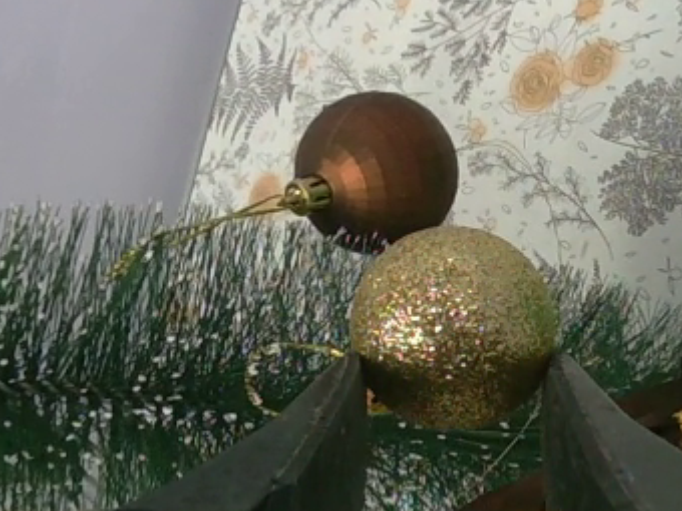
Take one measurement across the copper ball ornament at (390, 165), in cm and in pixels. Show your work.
True span ≈ 3.7 cm
Edge pixels: (326, 182), (454, 150)
Span in the image = √((454 - 326)² + (182 - 150)²) = 132 px
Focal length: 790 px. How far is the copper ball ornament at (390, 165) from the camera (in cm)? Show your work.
Depth = focal length × true span / span in the image = 790 × 3.7 / 132 = 22.1 cm
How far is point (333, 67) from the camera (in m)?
0.63
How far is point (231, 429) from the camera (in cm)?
18.3
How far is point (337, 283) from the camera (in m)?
0.21
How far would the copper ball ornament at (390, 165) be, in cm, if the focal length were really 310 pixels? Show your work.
Depth = focal length × true span / span in the image = 310 × 3.7 / 132 = 8.7 cm
